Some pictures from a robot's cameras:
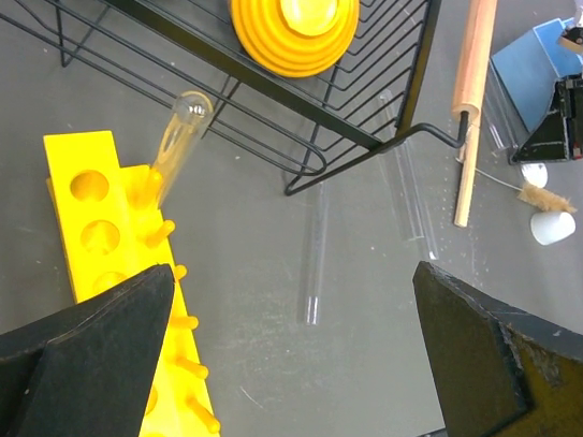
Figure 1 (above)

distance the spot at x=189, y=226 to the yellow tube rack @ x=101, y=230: 4.6 inches
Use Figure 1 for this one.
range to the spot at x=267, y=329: 14.6 inches
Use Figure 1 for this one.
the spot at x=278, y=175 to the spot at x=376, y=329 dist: 7.2 inches
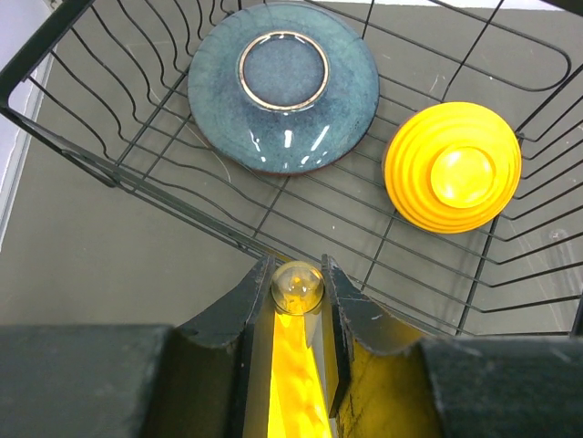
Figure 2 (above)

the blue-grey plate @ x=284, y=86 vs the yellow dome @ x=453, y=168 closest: The yellow dome
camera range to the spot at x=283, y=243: 14.4 inches
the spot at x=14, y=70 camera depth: 9.9 inches
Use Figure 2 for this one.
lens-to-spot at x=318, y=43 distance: 14.8 inches
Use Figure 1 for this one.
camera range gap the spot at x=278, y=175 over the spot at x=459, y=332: 12.0 inches
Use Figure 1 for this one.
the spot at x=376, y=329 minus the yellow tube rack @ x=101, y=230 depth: 6.8 inches
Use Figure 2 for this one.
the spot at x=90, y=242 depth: 14.4 inches
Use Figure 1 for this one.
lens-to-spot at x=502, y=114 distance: 23.5 inches
